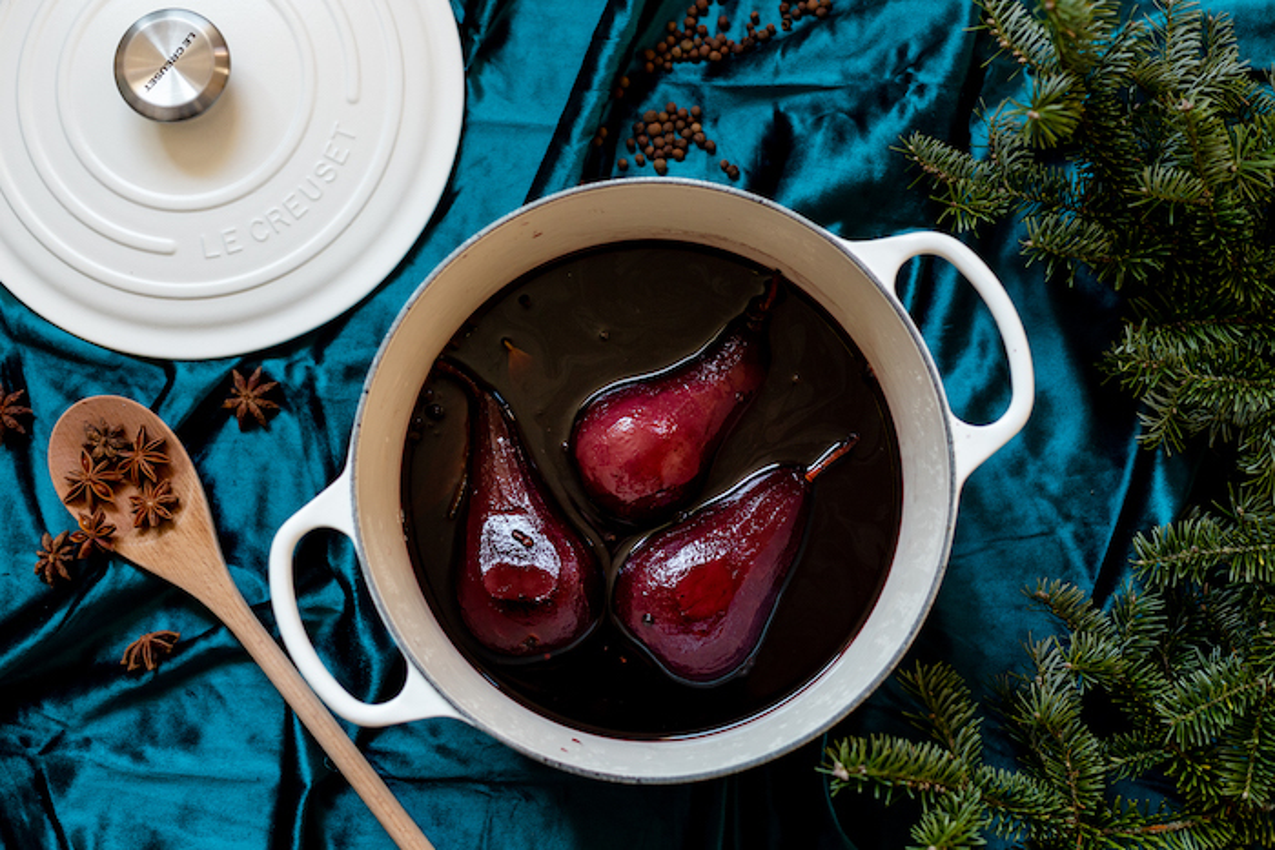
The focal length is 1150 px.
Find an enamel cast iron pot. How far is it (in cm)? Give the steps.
Position in the image: (685, 222)
Edge pixels: (281, 627), (1013, 310)
Span in the image = √((1013 - 281)² + (627 - 310)²) = 798 px
True span ≈ 30.0 cm
Depth = focal length × true span / span in the image = 1150 × 30.0 / 798 = 43.2 cm
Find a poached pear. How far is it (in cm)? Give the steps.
Position in the image: (516, 543)
Edge pixels: (454, 364), (545, 652)
Span in the image = √((545 - 454)² + (652 - 364)²) = 302 px
True span ≈ 11.8 cm
Depth = focal length × true span / span in the image = 1150 × 11.8 / 302 = 44.9 cm
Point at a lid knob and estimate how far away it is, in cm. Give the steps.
Position in the image: (172, 64)
Edge pixels: (121, 91), (224, 39)
Span in the image = √((224 - 121)² + (91 - 39)²) = 115 px
True span ≈ 4.9 cm
Depth = focal length × true span / span in the image = 1150 × 4.9 / 115 = 49.0 cm
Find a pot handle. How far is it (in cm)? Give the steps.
Position in the image: (299, 639)
Edge pixels: (290, 517), (385, 725)
Span in the image = √((385 - 290)² + (725 - 517)²) = 229 px
True span ≈ 8.1 cm
Depth = focal length × true span / span in the image = 1150 × 8.1 / 229 = 40.7 cm
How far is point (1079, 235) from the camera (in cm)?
45.0
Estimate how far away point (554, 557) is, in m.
0.449
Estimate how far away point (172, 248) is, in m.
0.502
